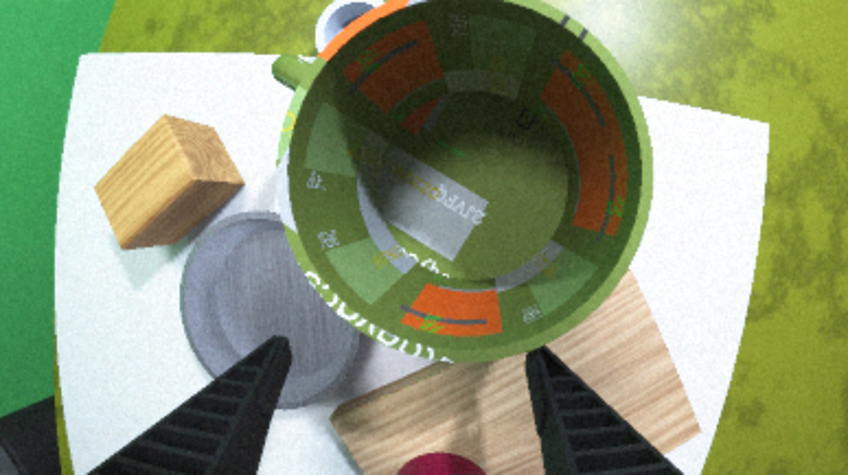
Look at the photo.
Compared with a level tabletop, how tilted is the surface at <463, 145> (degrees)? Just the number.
0

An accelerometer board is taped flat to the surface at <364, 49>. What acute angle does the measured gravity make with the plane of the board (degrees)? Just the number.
0

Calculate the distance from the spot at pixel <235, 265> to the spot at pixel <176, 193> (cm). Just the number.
6

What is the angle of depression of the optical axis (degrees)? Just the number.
82

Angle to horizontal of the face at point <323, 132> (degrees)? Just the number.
90

